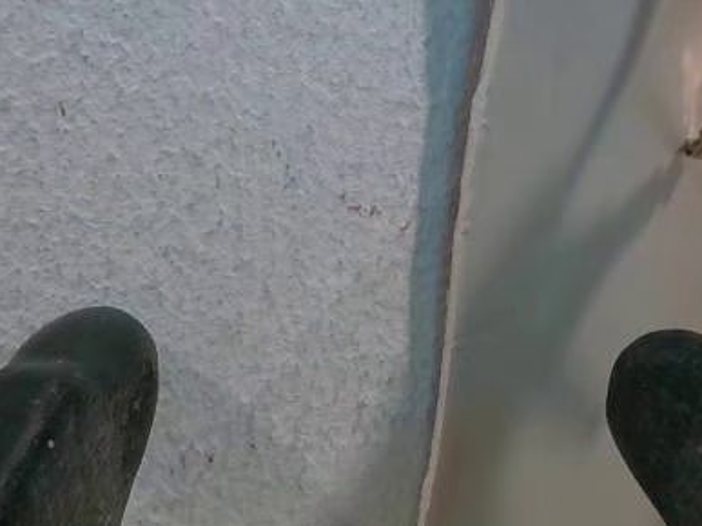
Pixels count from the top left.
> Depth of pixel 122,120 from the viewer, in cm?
Approximately 11.5 cm
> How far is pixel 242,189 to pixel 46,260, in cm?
Approximately 3.4 cm
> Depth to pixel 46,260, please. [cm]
Approximately 11.3 cm
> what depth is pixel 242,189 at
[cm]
Approximately 12.8 cm
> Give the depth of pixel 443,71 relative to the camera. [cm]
Approximately 14.5 cm
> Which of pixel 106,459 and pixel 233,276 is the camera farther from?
Pixel 233,276
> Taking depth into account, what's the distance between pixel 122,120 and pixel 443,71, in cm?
Approximately 6.3 cm
